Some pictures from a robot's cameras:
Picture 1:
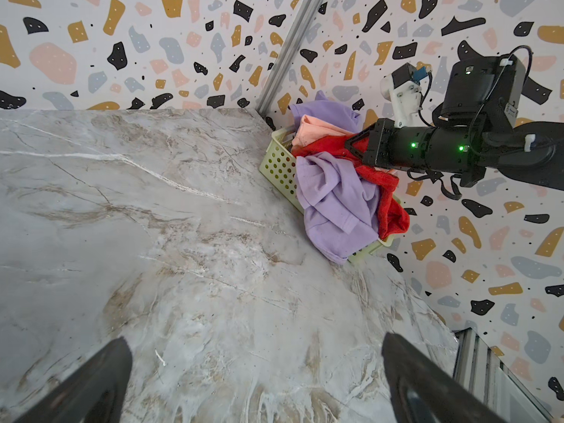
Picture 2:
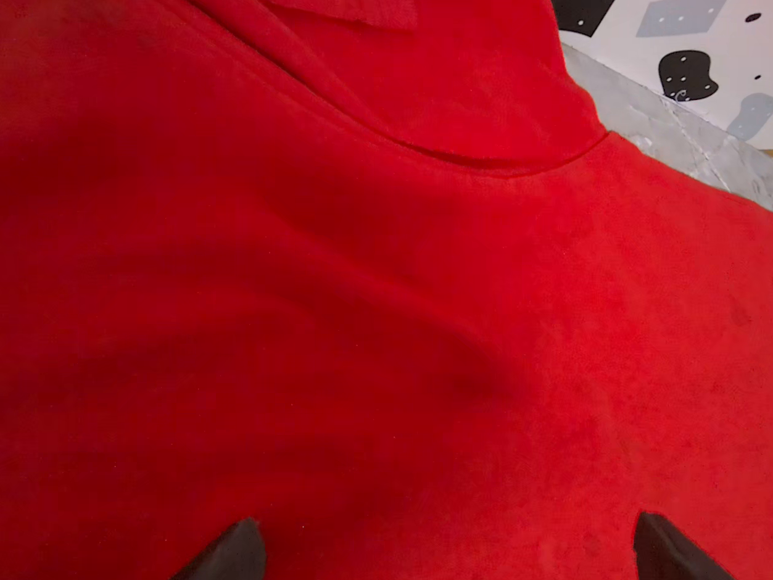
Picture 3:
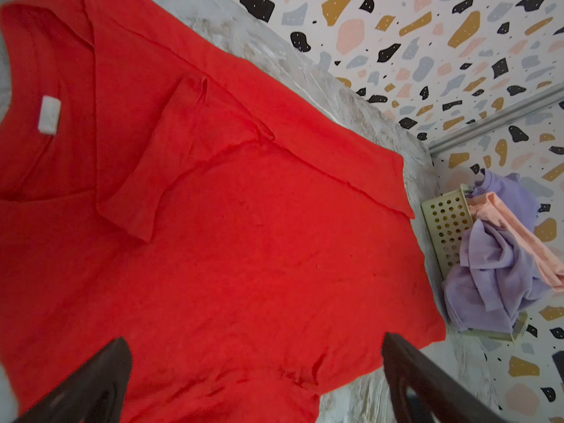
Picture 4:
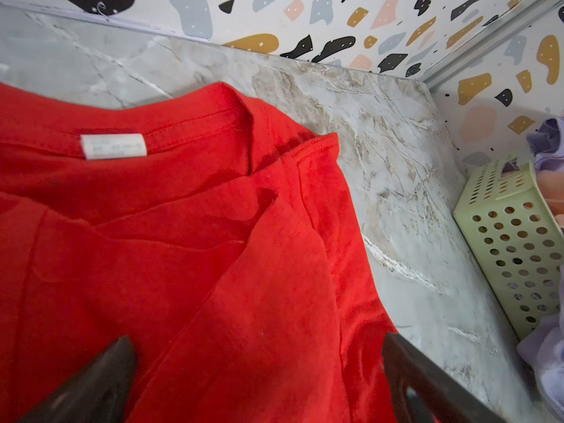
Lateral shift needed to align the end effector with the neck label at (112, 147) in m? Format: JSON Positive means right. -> {"right_m": -0.068}
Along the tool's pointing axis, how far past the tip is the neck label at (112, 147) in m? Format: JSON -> {"result_m": 0.060}
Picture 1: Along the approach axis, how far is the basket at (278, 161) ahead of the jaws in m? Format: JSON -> {"result_m": 0.429}
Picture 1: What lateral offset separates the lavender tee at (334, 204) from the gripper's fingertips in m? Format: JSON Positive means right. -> {"right_m": 0.135}
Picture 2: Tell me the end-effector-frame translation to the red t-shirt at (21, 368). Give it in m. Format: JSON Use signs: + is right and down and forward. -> {"right_m": -0.082, "down_m": -0.041, "forward_m": 0.007}
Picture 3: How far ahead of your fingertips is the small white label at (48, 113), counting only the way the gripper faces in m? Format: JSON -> {"result_m": 0.138}
